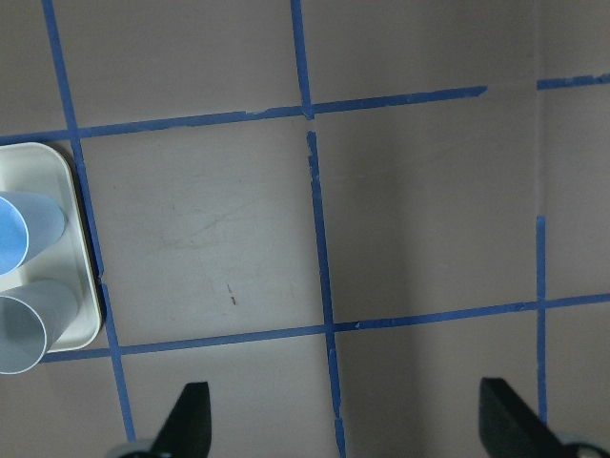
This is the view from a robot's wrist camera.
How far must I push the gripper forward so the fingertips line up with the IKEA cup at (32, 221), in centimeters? Roughly 23.7 centimeters
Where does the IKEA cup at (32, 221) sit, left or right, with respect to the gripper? Left
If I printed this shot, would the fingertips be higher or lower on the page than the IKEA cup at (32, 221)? Lower
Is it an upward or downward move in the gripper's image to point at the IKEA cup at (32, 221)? Up
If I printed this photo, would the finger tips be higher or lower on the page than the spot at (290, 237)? Lower
